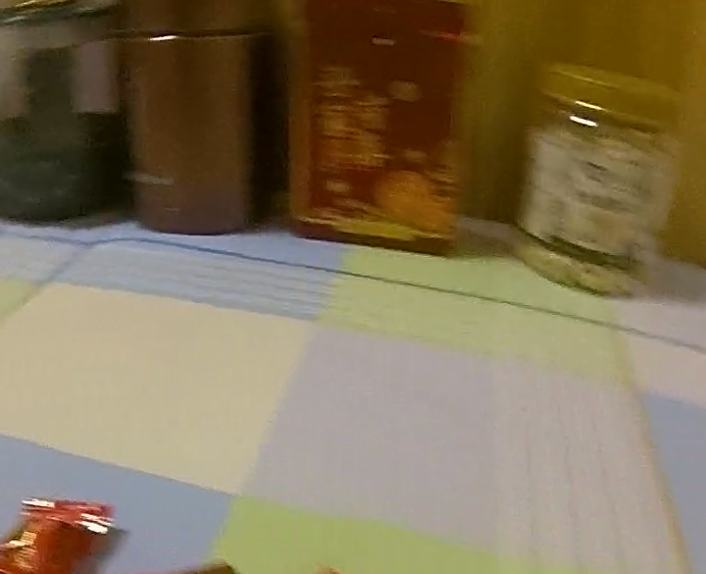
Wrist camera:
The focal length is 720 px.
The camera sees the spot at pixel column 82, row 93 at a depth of 490 millimeters.
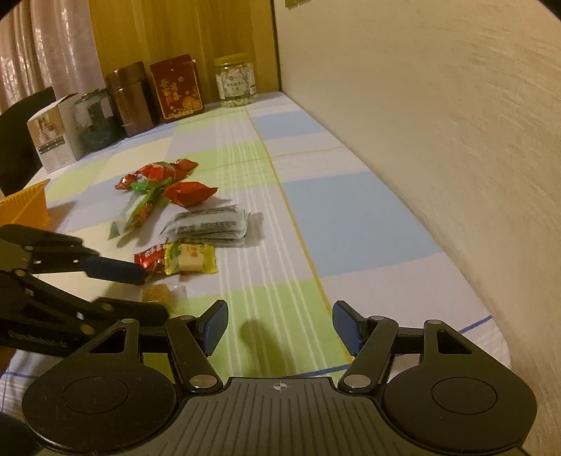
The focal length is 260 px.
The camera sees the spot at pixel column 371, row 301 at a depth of 183 millimeters.
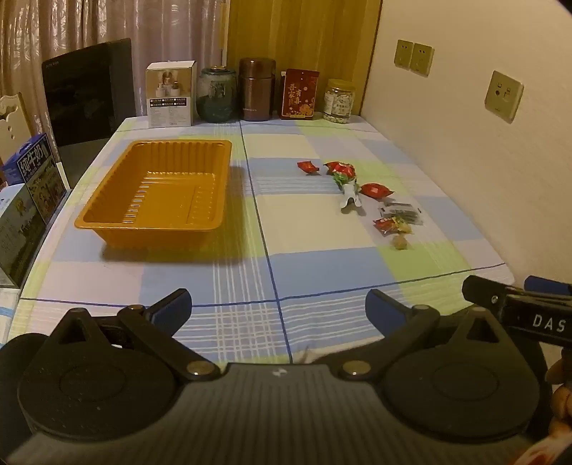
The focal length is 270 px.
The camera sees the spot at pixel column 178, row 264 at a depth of 348 millimeters.
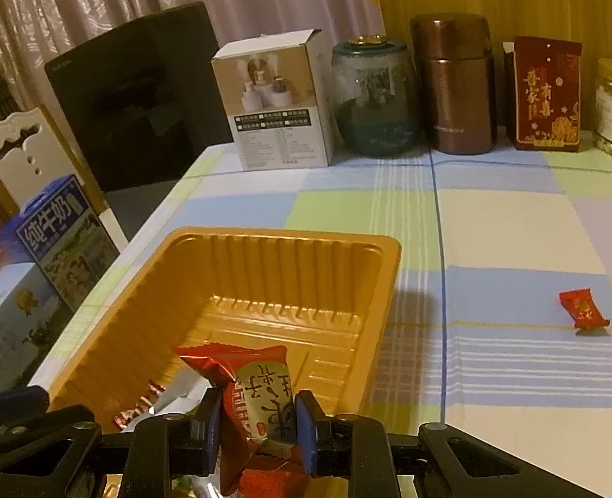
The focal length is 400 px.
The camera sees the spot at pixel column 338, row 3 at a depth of 1238 millimeters.
